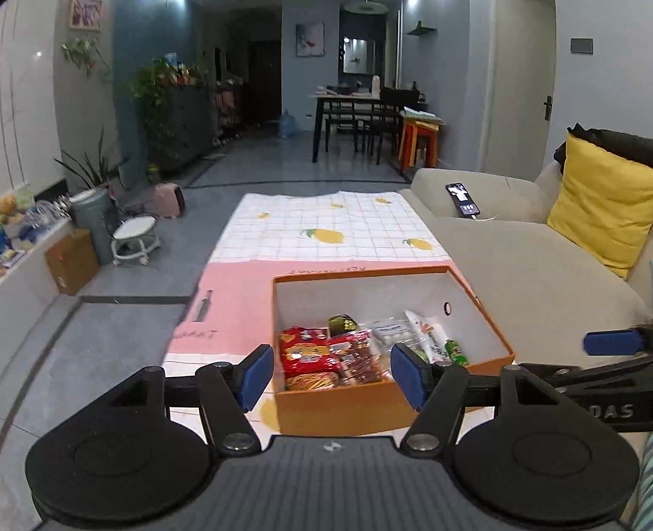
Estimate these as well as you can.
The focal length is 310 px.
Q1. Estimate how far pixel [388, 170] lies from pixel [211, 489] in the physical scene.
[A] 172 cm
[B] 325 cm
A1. [B]

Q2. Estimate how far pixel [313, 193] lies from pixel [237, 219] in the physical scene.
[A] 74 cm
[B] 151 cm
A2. [B]

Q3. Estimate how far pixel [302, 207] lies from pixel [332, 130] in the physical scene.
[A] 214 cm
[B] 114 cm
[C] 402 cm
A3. [C]

